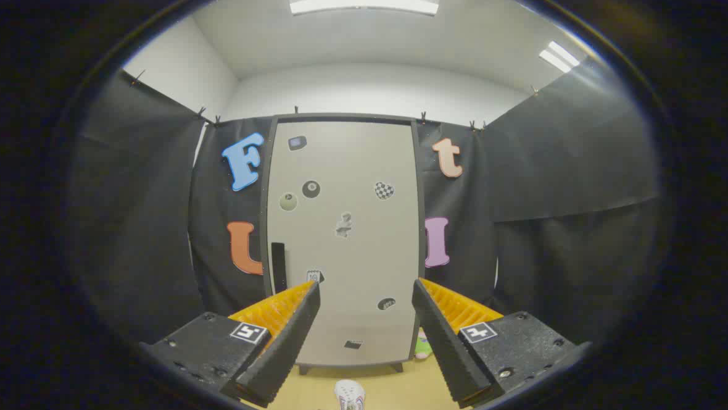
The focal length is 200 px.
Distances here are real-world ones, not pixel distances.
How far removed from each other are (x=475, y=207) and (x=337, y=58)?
194.3cm

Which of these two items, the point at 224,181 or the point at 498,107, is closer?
the point at 224,181

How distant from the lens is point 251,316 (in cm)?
7.7

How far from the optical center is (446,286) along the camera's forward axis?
1032 millimetres

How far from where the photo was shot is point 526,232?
732 mm

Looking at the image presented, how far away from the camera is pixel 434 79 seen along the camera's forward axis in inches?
56.30

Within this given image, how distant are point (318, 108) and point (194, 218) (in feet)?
4.043

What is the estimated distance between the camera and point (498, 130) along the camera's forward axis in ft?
2.840

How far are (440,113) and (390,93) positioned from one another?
1.460 ft

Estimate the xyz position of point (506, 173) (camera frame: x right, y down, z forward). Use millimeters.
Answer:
(774, -195, 856)

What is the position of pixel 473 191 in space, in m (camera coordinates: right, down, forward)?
(0.672, -0.092, 1.085)

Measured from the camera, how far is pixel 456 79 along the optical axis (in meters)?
1.452

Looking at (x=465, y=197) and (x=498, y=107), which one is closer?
(x=465, y=197)

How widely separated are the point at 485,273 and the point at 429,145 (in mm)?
987

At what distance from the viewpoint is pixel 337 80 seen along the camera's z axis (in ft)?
4.556

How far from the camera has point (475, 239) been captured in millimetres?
1043

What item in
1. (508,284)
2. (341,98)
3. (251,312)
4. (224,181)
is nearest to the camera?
(251,312)

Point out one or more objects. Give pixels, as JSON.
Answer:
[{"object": "black ball sticker", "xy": [311, 189]}, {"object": "shoe cabinet", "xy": [343, 238]}, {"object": "checkered heart sticker", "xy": [384, 191]}, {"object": "yellow floor", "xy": [393, 386]}]
